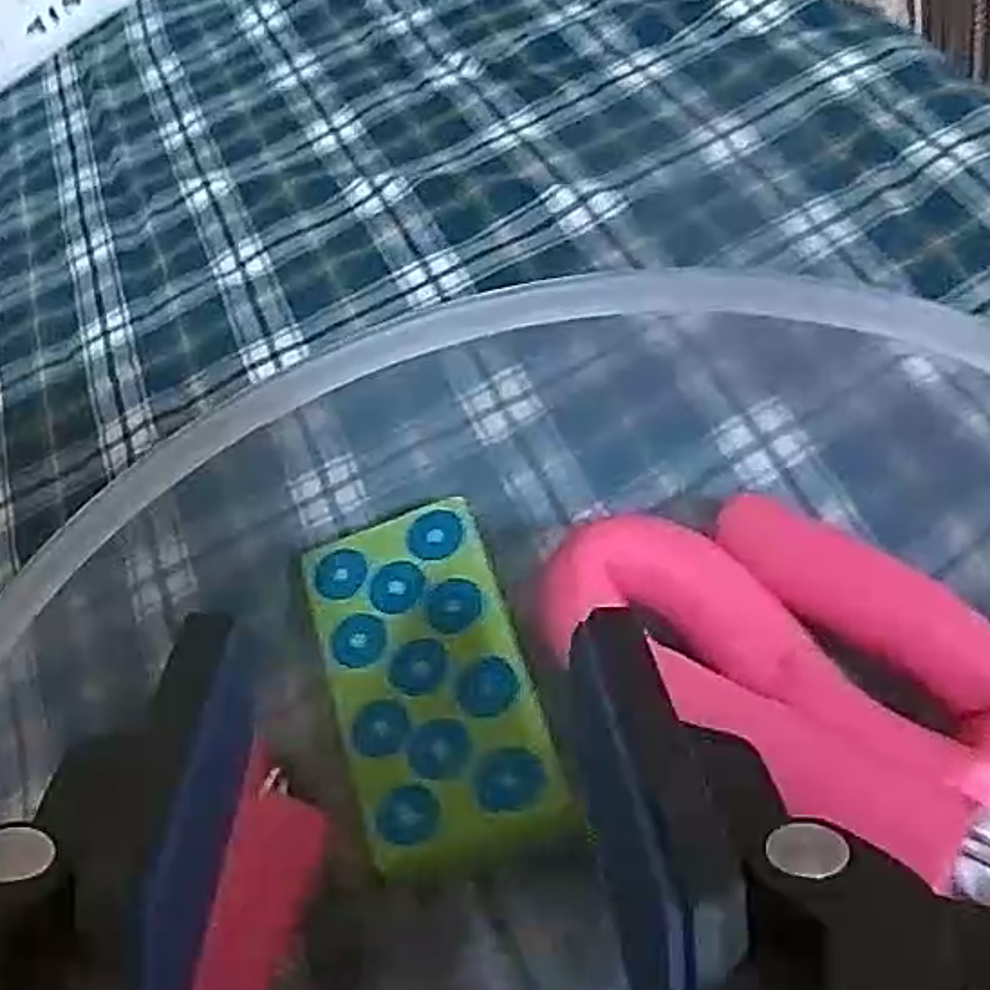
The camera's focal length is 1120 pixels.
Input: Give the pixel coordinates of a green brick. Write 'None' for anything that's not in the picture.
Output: 441,687
